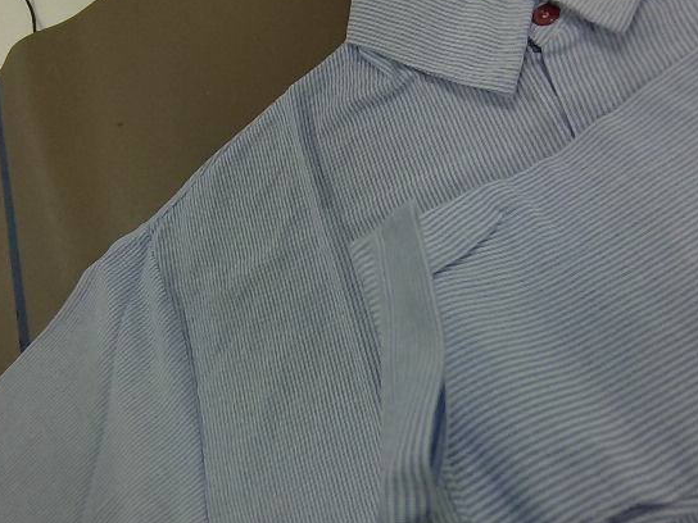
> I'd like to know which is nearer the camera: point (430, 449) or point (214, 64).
point (430, 449)
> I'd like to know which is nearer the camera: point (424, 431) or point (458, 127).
point (424, 431)
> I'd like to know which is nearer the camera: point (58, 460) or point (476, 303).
point (476, 303)
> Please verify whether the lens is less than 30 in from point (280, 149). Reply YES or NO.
YES
